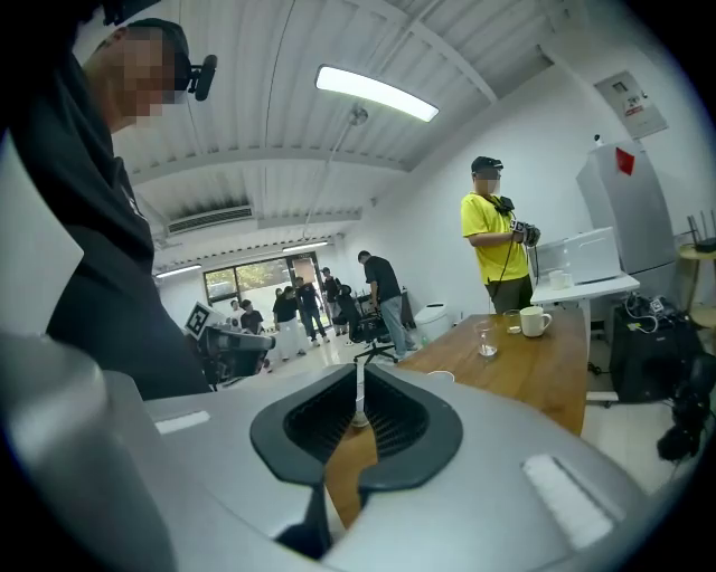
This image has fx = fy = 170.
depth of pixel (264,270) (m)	4.6
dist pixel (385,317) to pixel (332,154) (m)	2.1
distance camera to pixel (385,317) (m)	2.0
